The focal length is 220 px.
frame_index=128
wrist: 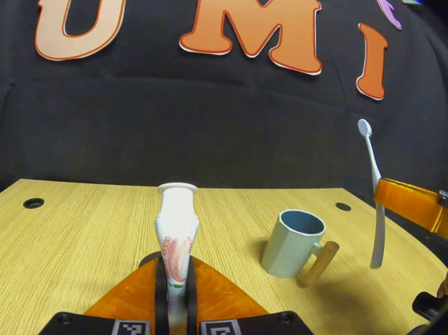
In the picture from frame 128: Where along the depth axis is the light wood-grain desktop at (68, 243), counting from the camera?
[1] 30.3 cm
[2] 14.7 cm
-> [1]
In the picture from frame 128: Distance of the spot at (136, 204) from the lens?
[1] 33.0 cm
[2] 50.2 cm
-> [2]
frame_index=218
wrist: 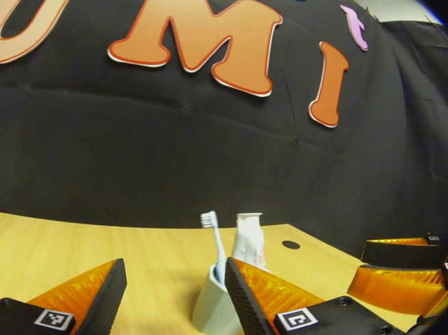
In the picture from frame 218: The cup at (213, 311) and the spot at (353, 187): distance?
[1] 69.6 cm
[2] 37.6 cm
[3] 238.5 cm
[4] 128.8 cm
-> [1]
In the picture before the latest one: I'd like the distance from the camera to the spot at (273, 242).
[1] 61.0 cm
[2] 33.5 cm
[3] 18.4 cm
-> [2]
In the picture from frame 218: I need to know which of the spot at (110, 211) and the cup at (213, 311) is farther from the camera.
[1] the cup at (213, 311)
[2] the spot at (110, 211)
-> [2]
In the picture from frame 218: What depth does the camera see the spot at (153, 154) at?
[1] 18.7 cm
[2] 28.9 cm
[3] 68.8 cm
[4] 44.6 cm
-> [4]
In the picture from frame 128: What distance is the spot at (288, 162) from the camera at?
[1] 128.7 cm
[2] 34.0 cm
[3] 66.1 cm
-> [3]
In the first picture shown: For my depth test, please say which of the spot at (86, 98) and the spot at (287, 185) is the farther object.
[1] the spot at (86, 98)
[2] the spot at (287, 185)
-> [2]
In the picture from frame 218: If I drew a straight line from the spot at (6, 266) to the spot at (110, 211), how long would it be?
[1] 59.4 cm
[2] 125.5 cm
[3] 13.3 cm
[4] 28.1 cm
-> [4]
